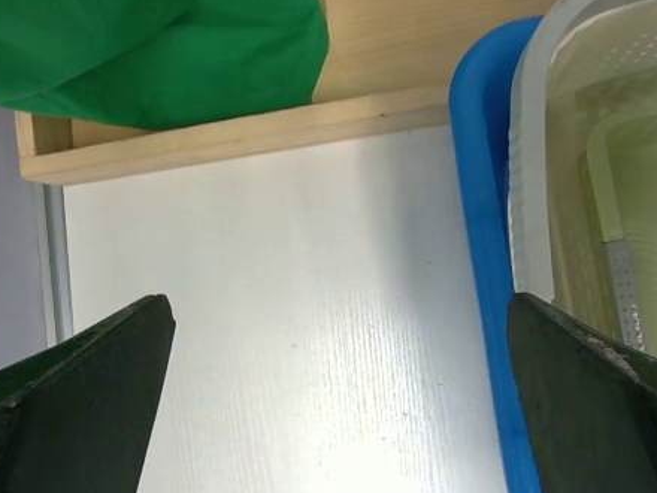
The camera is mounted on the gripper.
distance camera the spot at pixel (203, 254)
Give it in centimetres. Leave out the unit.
46.1
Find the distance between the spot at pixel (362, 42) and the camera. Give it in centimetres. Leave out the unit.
43.5
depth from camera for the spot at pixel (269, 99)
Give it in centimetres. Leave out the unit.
43.7
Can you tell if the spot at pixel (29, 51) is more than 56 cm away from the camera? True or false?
False.
